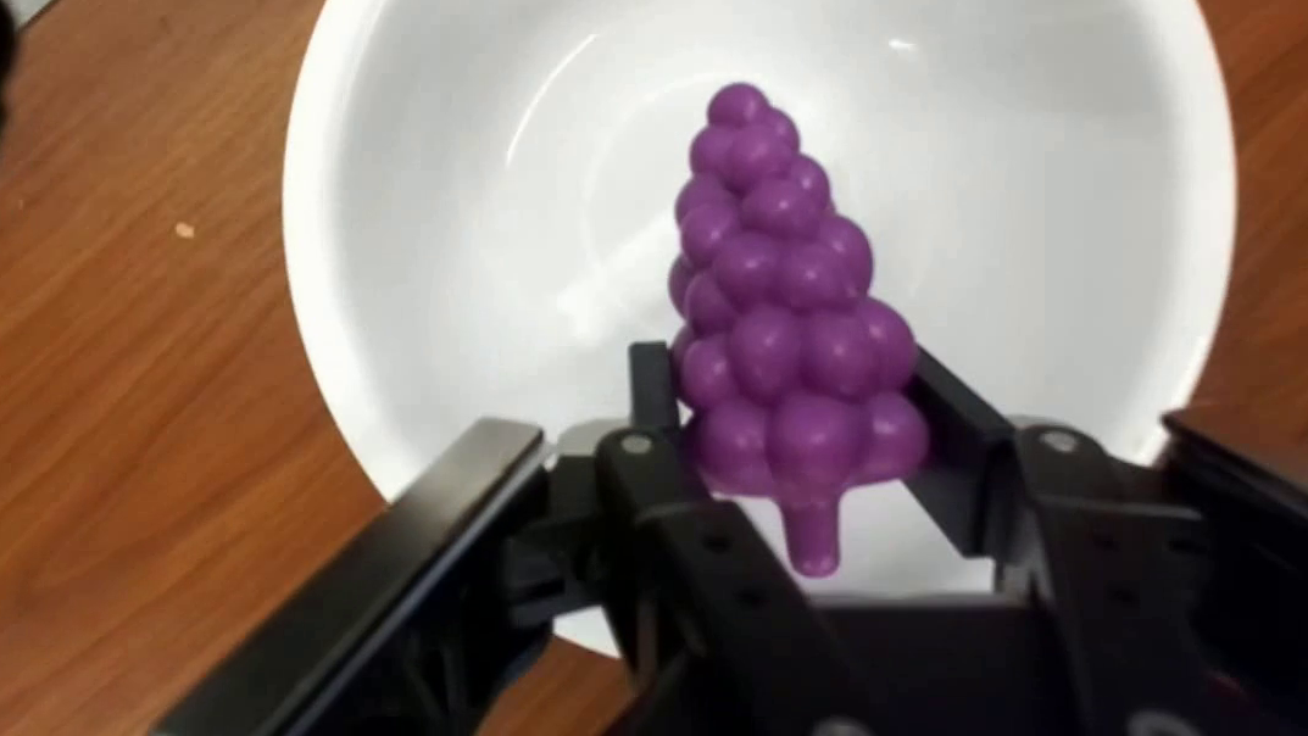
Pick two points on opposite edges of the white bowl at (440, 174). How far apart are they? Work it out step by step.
Real span ≈ 21.5 cm
Opposite edges: (284, 184), (1230, 136)
Apparent span = √((1230 - 284)² + (184 - 136)²) = 947 px
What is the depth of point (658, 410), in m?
0.139
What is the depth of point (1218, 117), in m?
0.201
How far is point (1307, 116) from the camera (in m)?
0.268
